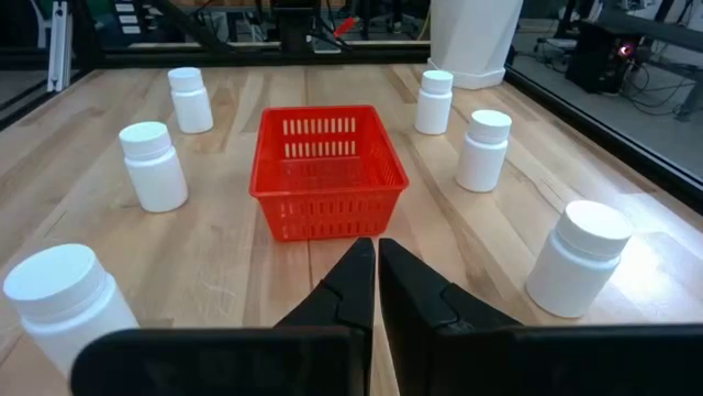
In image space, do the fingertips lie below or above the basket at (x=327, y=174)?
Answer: In the photo, the fingertips are below the basket at (x=327, y=174).
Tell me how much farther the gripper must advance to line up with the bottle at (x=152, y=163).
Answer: About 18.1 cm along the axis.
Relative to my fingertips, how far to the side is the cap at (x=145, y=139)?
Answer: For the cap at (x=145, y=139): 17.0 cm left.
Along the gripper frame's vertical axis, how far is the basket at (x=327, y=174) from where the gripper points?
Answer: Move 5.1 cm down.
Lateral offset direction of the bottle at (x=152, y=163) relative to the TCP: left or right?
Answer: Looks like left.
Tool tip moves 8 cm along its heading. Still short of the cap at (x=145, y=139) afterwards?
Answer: Yes.
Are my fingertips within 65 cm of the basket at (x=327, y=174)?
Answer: Yes.
